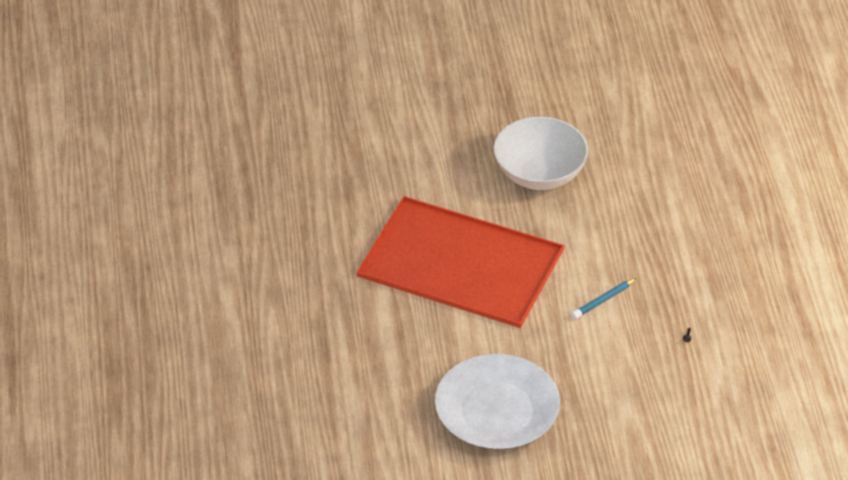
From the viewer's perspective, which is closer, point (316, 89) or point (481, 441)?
point (481, 441)

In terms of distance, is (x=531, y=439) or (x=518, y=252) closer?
(x=531, y=439)

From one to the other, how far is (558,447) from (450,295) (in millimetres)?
373

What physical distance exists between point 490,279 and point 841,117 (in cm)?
76.3

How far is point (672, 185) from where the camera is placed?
474.4cm

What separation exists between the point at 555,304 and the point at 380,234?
335mm

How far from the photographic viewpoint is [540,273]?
4589 millimetres

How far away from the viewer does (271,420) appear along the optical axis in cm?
436.0

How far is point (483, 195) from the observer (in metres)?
4.72

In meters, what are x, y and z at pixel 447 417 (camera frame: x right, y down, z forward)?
(0.038, 0.287, 4.342)

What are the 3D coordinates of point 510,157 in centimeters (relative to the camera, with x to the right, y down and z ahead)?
(15.4, -14.6, 476.9)

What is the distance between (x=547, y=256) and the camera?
461.7 cm

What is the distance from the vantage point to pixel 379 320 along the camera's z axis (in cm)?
451.5

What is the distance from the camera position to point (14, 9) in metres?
5.07

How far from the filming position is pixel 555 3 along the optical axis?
16.687 ft

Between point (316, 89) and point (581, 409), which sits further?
point (316, 89)

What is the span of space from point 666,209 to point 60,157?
1.08 m

